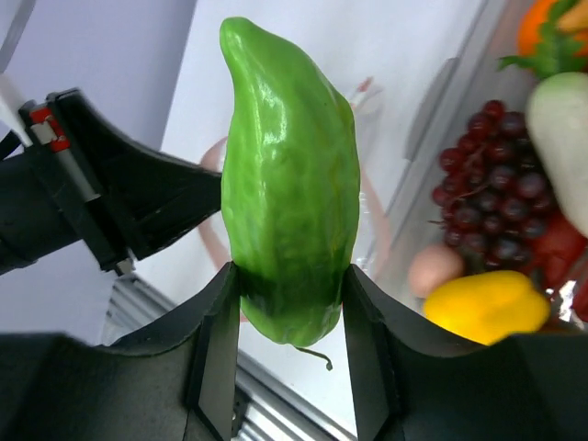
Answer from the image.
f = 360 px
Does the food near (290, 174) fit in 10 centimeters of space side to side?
yep

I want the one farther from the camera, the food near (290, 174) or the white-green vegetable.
white-green vegetable

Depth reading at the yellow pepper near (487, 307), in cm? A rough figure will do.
29

